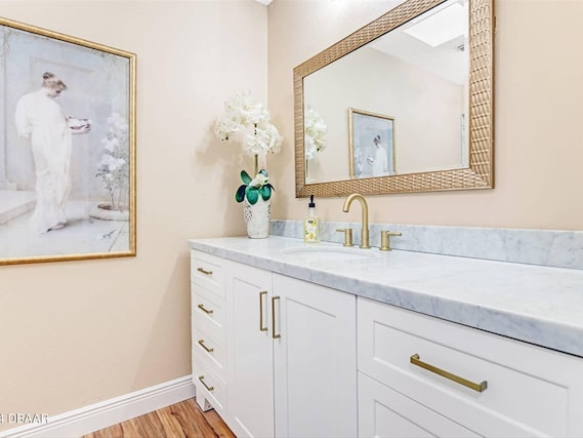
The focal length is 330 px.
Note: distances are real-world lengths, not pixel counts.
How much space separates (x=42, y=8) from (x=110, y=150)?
0.64m

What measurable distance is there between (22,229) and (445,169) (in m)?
1.73

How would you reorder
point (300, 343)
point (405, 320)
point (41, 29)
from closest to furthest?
point (405, 320), point (300, 343), point (41, 29)

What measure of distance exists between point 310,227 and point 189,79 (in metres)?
1.11

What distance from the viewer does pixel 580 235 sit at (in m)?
0.83

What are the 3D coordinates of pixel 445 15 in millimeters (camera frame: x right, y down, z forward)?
(536, -708, 1130)

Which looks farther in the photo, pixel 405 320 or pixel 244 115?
pixel 244 115

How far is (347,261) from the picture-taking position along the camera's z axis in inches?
42.9

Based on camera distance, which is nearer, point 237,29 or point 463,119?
point 463,119

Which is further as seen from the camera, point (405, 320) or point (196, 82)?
point (196, 82)

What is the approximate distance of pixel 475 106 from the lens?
1.04 m

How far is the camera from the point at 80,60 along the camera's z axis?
1532 mm

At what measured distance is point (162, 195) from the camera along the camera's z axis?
5.83 feet

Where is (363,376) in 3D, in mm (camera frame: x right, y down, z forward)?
(173, 381, 785)

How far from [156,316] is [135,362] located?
245 mm

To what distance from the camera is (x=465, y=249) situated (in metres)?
1.07

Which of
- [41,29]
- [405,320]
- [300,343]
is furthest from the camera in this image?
[41,29]

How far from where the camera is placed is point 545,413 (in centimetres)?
49

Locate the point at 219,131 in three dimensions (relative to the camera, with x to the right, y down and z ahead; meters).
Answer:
(-0.41, -0.50, 1.86)

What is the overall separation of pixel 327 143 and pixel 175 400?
163 centimetres

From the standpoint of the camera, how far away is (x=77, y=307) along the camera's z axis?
61.4 inches

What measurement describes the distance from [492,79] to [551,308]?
77 cm

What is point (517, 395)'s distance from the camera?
1.70 feet
